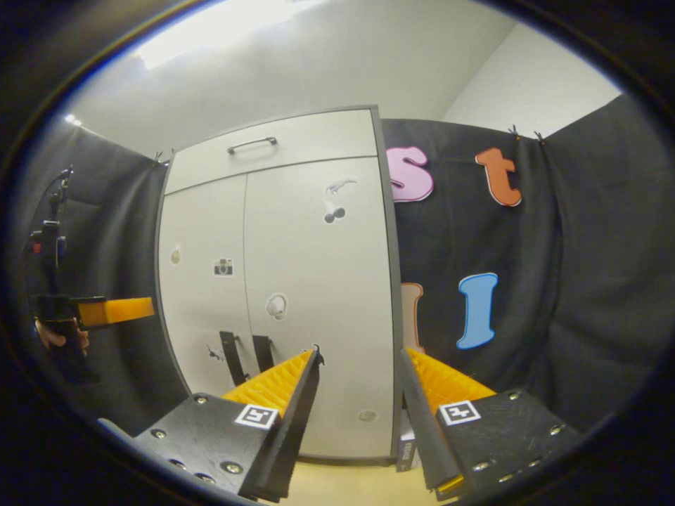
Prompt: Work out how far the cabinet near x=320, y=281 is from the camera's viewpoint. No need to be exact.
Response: It's 15 in away.

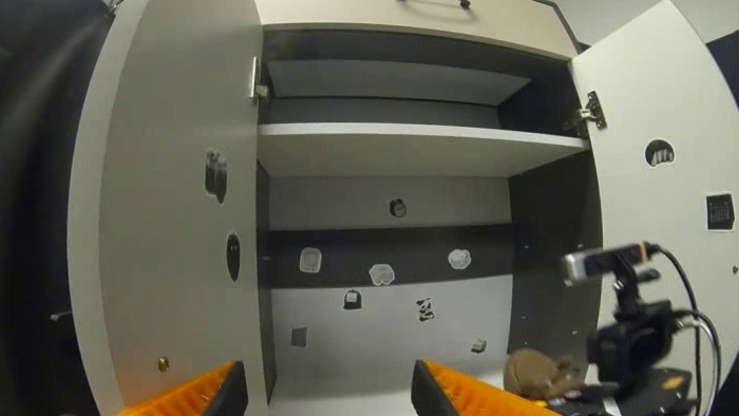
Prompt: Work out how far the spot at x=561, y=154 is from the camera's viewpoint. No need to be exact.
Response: It's 19 in away.

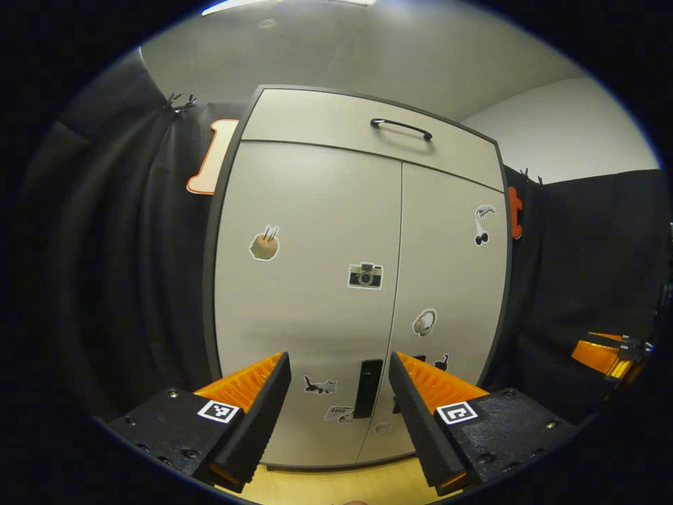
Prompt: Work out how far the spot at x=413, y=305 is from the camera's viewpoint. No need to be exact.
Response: It's 12 in away.

